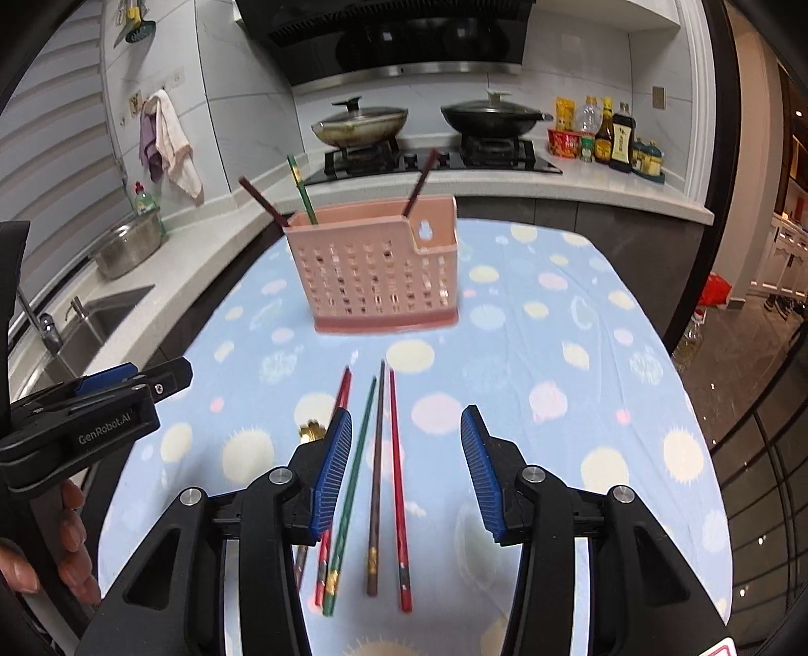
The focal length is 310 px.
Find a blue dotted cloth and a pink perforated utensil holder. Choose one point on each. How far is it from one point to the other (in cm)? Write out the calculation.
Blue dotted cloth: pixel (565, 367), depth ~ 31.6 cm
Pink perforated utensil holder: pixel (374, 269), depth ~ 33.3 cm
Difference in the image plane ~ 23.6 cm
Depth difference = 33.3 - 31.6 = 1.7 cm
Distance = sqrt(difference in the image plane**2 + depth difference**2) = sqrt(23.6**2 + 1.7**2) = 23.7 cm
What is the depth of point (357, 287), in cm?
34.7
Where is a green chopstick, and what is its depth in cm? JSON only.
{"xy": [332, 579], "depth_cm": 18.2}
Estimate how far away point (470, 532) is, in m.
0.207
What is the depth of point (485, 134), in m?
0.789
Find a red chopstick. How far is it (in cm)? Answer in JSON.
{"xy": [405, 593], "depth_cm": 17.3}
